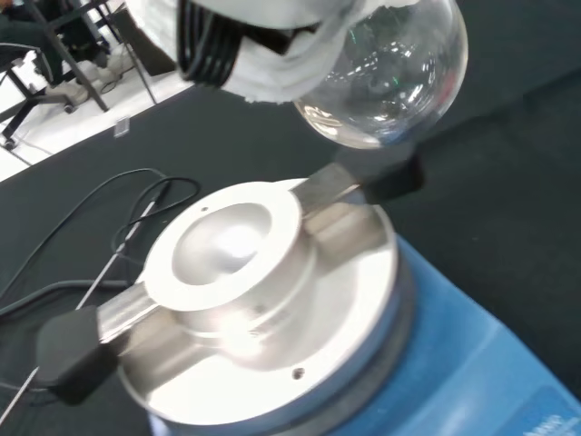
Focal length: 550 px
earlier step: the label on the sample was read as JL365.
- How far into the scene is the point at [429, 243], counting from the camera? I need it in inches. A rough figure will do. Answer in a sentence.
- From where the picture was taken, the point at [429, 243] is about 14 in away.
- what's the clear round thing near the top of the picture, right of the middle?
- it looks like the rounded bottom of a glass flask.
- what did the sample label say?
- the sample label said JL365.
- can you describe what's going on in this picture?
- a silvery metal block with two black-ended handles sits on a blue device on a black surface. a clear round glass piece is held above it, with some cables off to the left. part of a bright floor with furniture legs shows in the top left corner.
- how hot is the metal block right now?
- i can't tell its temperature from a photo.
